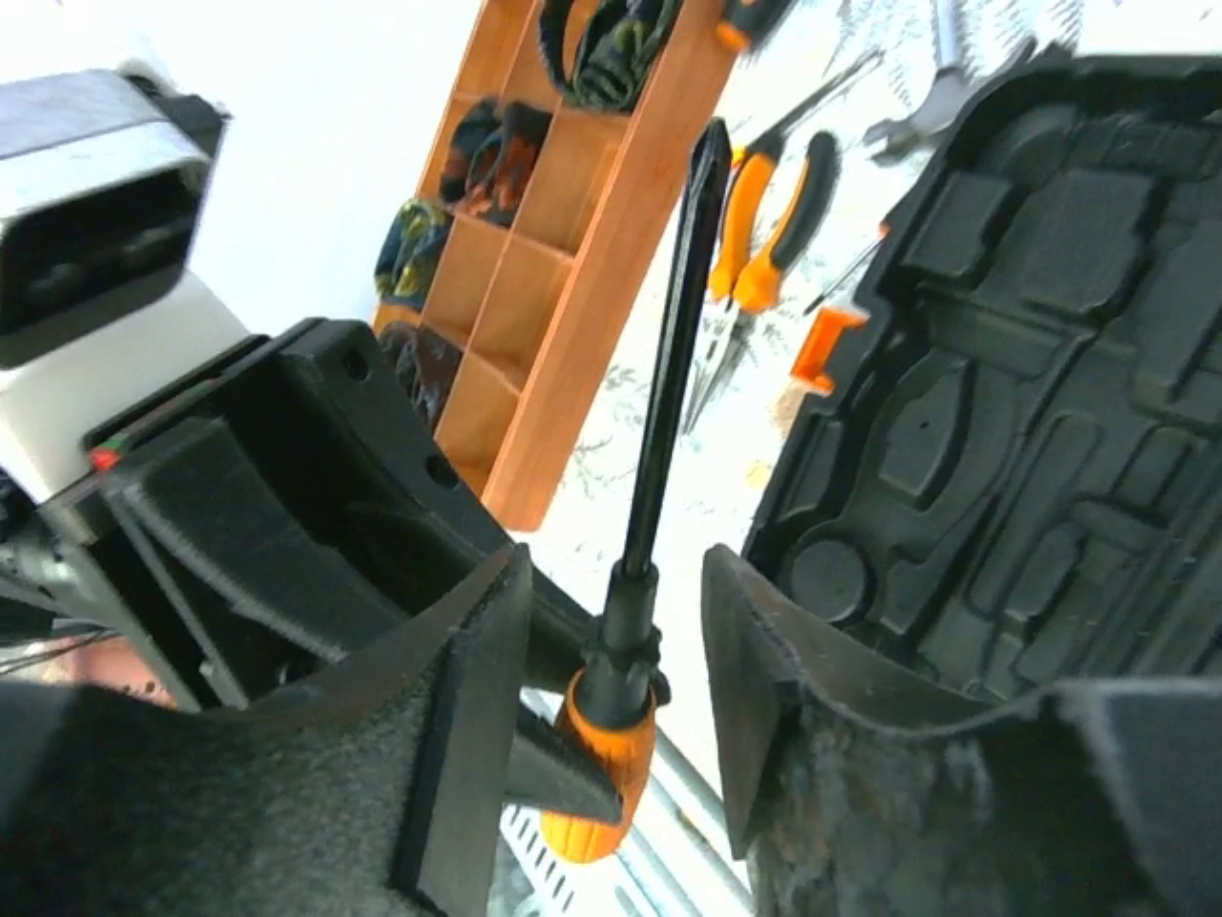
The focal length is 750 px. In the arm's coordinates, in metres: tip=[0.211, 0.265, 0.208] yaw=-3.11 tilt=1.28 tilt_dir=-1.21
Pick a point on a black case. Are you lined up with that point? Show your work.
Black case: pixel (995, 505)
Going straight down, the gripper lands at: (989, 610)
Error right in the picture ≈ 0.004 m
Error up in the picture ≈ 0.039 m
Picture right, in the arm's axes = (cos(yaw), sin(yaw)) = (cos(-3.11), sin(-3.11)) = (-1.000, -0.032)
Picture up, in the arm's axes = (-sin(yaw), cos(yaw)) = (0.032, -1.000)
Move = error right * picture right + error up * picture up = 0.004 * (-1.000, -0.032) + 0.039 * (0.032, -1.000) = (-0.003, -0.039) m
New position = tip + move = (0.211, 0.265) + (-0.003, -0.039) = (0.208, 0.226) m
Distance to move = sqrt((-0.003)^2 + (-0.039)^2) = 0.039 m
Lined up (within 0.02 m)? 0.039 >= 0.02, so no
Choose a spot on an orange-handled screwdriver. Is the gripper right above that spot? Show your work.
Orange-handled screwdriver: pixel (608, 707)
Going straight down, the gripper lands at: (989, 610)
Error right in the picture ≈ -0.013 m
Error up in the picture ≈ -0.030 m
Picture right, in the arm's axes = (cos(yaw), sin(yaw)) = (cos(-3.11), sin(-3.11)) = (-1.000, -0.032)
Picture up, in the arm's axes = (-sin(yaw), cos(yaw)) = (0.032, -1.000)
Move = error right * picture right + error up * picture up = -0.013 * (-1.000, -0.032) + (-0.030) * (0.032, -1.000) = (0.012, 0.030) m
New position = tip + move = (0.211, 0.265) + (0.012, 0.030) = (0.223, 0.295) m
Distance to move = sqrt(0.012^2 + 0.030^2) = 0.032 m
Lined up (within 0.02 m)? 0.032 >= 0.02, so no
